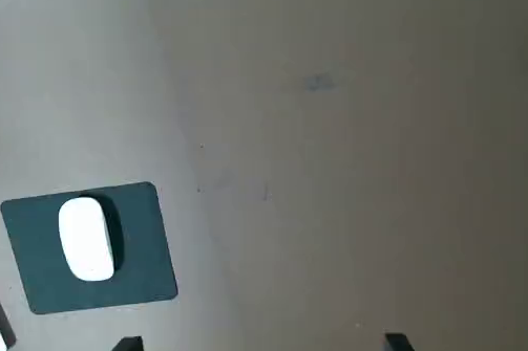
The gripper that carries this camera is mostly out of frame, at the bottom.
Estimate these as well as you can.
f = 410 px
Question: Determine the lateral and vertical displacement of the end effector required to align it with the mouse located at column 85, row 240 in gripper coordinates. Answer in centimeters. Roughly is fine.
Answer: Shift 25 cm left and 4 cm down.

